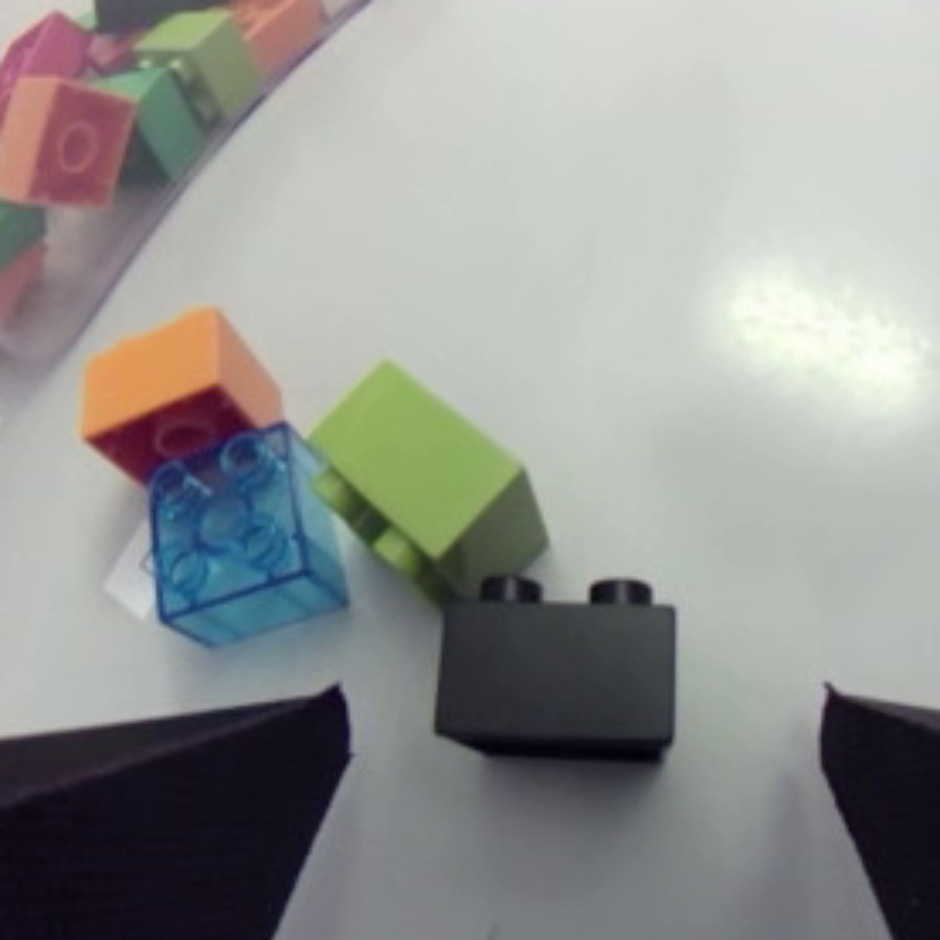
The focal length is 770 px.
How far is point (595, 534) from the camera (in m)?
0.14
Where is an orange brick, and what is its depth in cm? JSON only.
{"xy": [181, 381], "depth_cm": 12.3}
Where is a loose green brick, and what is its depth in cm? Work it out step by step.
Location: (429, 470)
Endpoints: (371, 544), (484, 431)
Size in pixels = sqrt((484 - 371)^2 + (544 - 431)^2) = 160 px
True size ≈ 2.5 cm
Distance = focal length * true size / size in pixels = 770 * 2.5 / 160 = 12.0 cm
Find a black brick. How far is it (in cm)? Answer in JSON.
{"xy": [554, 670], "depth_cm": 9.9}
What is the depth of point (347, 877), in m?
0.12
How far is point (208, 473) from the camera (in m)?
0.13
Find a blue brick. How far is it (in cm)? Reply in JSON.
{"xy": [246, 537], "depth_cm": 12.4}
